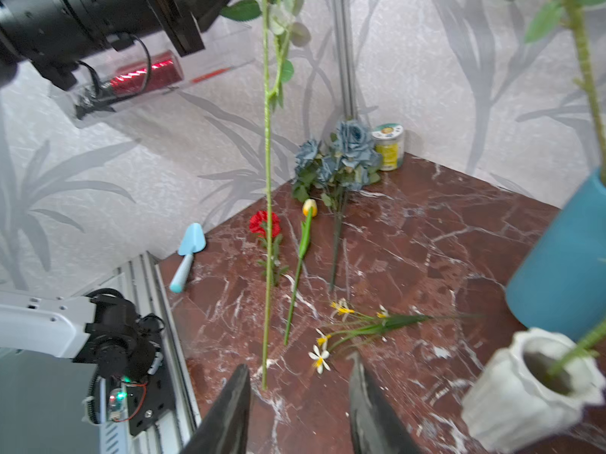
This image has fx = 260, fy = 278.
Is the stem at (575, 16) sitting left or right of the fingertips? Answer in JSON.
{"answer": "right"}
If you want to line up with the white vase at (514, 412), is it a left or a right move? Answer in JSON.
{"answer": "right"}
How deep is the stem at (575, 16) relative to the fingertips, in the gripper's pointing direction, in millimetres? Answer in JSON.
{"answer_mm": 196}
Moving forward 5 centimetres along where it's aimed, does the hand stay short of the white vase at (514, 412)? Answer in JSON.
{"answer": true}
